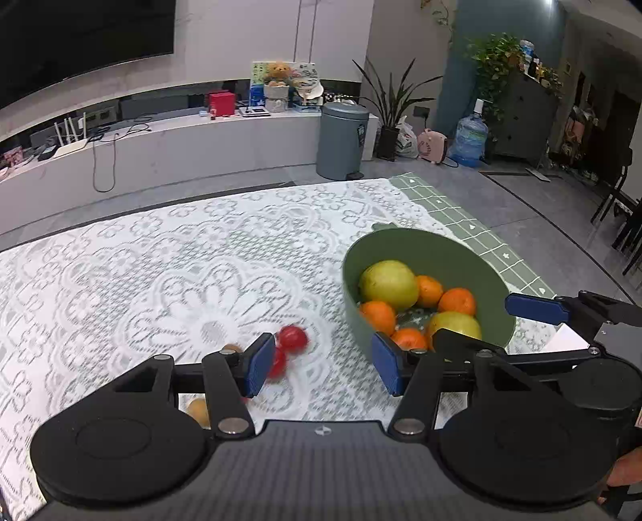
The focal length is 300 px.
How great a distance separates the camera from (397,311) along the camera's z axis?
1.079 feet

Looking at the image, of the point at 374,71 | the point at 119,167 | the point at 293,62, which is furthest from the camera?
the point at 374,71

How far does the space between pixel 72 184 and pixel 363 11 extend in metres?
1.974

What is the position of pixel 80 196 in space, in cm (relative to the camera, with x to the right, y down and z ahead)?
(-126.1, -37.3, 115.0)

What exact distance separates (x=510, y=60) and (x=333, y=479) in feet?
9.565

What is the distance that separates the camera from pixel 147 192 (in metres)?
1.330

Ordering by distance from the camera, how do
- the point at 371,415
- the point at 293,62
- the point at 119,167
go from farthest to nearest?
the point at 293,62
the point at 119,167
the point at 371,415

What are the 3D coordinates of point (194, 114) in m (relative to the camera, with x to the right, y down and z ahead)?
(-0.726, -0.874, 1.427)

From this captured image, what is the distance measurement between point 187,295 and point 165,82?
153.2 cm

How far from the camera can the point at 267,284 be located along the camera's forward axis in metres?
0.379

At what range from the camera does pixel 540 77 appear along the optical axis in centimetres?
205.5

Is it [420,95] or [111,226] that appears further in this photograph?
[420,95]

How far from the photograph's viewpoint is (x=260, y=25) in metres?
1.236

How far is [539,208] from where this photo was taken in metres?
1.795

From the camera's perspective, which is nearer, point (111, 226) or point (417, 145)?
point (111, 226)

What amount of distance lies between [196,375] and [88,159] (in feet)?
5.222

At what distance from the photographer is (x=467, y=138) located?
201.8 centimetres

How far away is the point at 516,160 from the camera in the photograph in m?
2.626

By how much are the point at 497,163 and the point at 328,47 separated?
76.96 inches

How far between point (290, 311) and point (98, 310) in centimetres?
25.7

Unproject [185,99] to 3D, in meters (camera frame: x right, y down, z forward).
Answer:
(-0.784, -0.968, 1.388)

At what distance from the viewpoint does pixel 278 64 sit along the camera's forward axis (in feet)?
4.631
